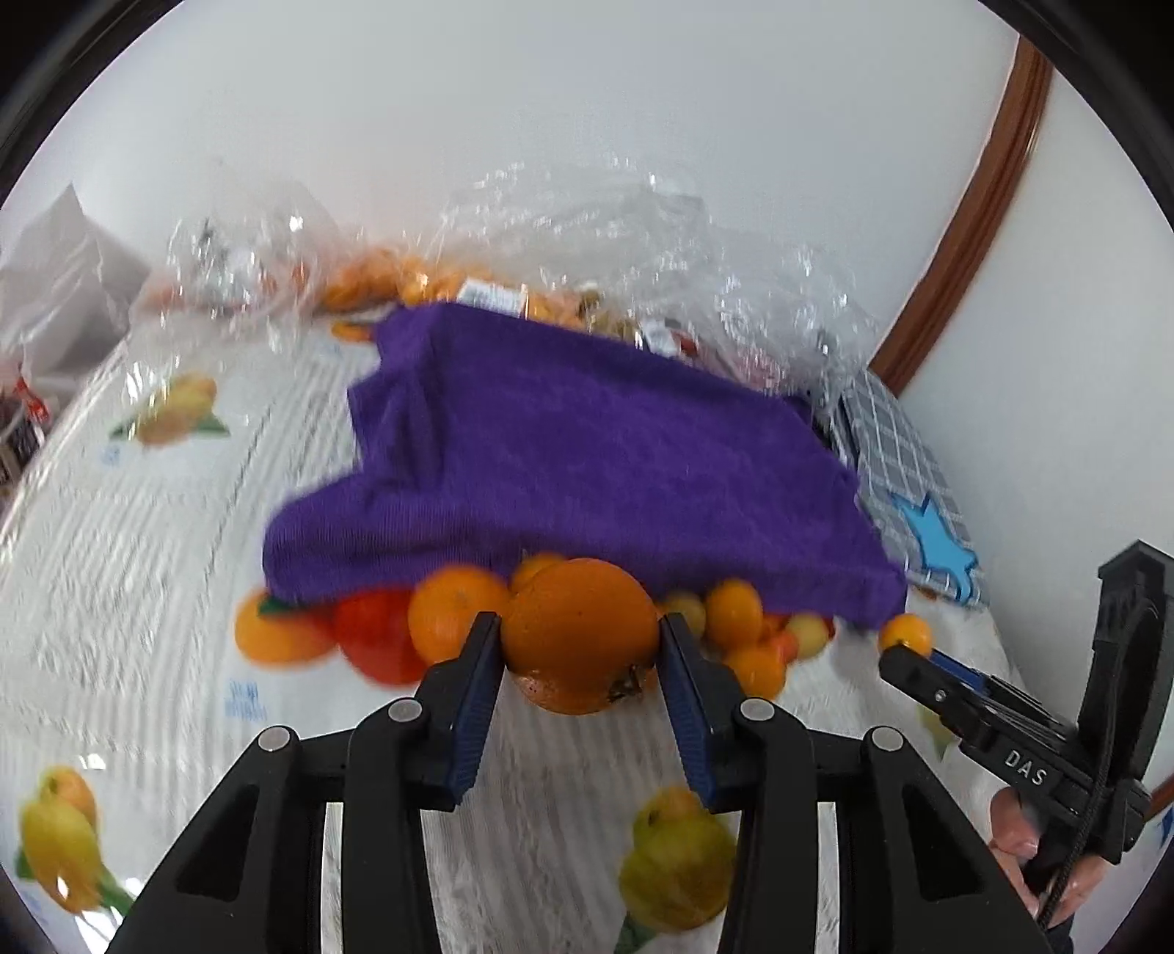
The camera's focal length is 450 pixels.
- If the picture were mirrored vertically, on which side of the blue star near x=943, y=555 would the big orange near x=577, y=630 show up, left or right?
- left
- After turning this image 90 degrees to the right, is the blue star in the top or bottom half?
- bottom
